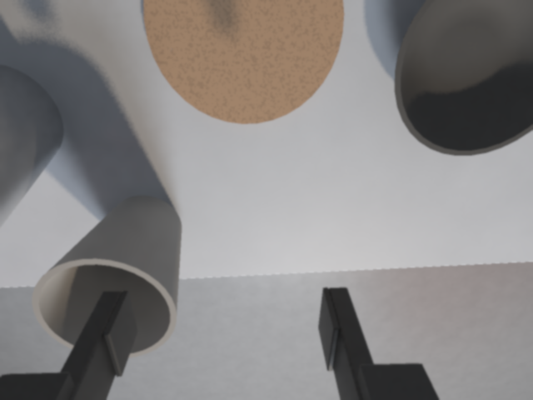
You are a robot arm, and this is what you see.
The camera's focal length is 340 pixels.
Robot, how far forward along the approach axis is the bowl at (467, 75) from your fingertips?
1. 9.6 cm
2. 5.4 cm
1. 9.6 cm
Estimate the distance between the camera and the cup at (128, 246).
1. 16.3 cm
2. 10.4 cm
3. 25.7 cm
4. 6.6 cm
1. 16.3 cm
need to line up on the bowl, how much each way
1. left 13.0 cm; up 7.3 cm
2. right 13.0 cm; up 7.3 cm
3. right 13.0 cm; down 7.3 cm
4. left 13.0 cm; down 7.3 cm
2. right 13.0 cm; up 7.3 cm
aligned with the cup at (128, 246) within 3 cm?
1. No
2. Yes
1. No
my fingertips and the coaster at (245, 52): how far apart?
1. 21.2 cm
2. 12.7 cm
2. 12.7 cm
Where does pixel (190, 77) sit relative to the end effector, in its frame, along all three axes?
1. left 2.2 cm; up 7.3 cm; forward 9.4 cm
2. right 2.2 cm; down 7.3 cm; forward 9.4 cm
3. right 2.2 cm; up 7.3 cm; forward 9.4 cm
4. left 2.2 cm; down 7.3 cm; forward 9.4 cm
1. left 2.2 cm; up 7.3 cm; forward 9.4 cm
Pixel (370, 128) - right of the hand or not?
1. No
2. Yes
2. Yes
